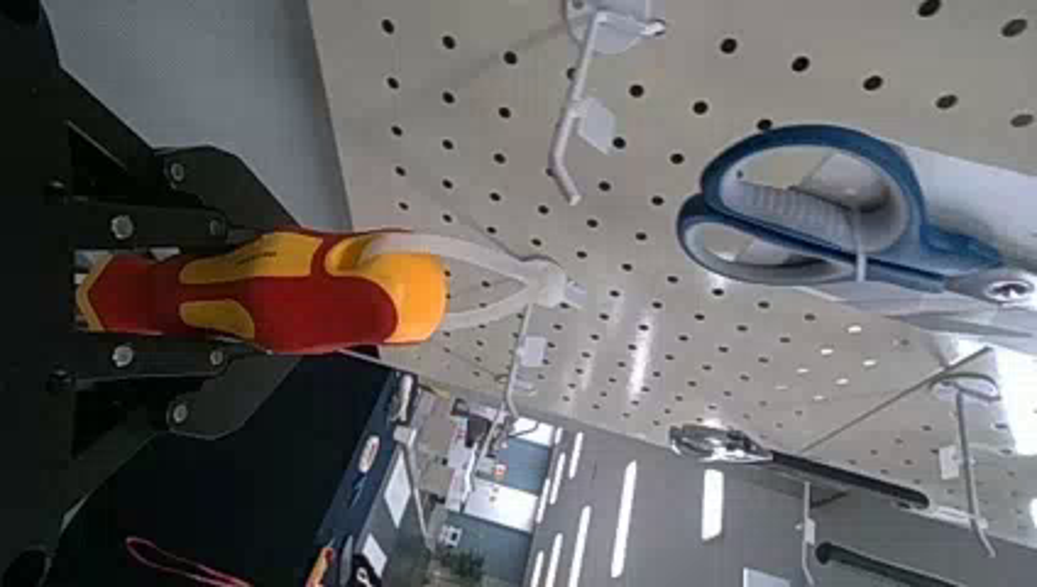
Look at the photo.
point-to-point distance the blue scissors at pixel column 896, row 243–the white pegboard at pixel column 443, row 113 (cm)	20.5
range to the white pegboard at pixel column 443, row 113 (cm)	27.0
